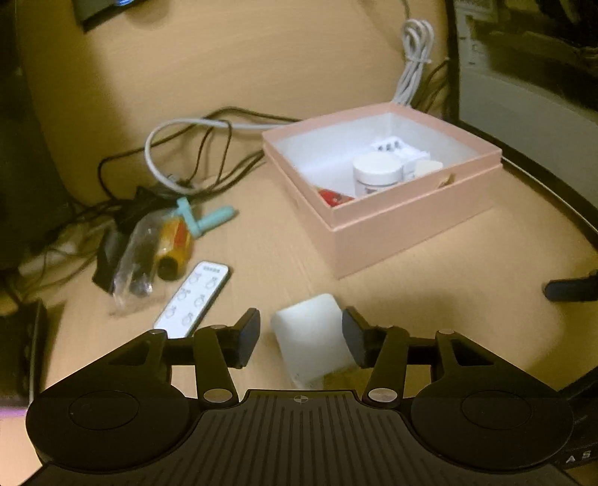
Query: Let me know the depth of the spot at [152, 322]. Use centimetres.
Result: 22.3
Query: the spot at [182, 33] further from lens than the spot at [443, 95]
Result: No
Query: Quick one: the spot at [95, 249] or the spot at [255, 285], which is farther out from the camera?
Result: spot at [95, 249]
